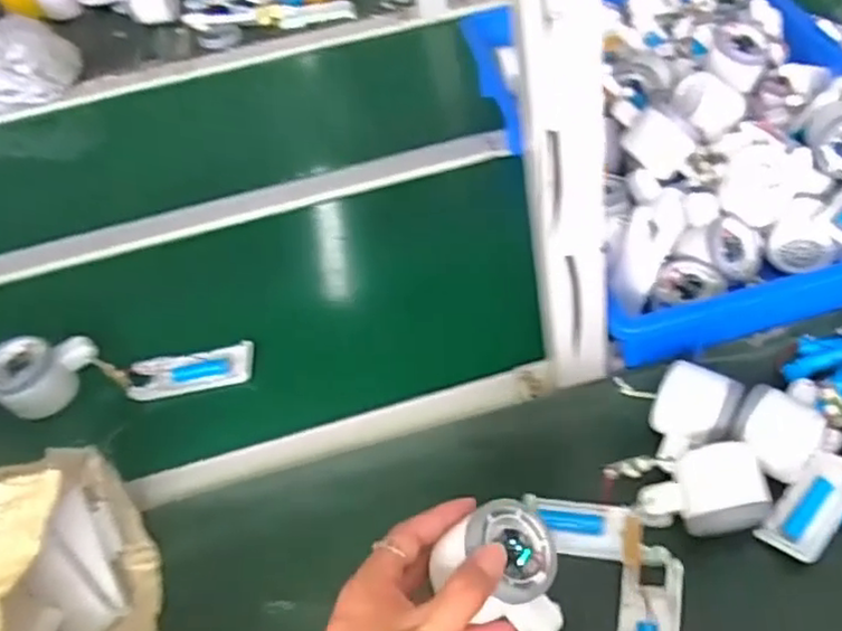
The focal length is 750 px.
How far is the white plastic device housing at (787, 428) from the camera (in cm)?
54.6
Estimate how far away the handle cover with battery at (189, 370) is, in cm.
68.7
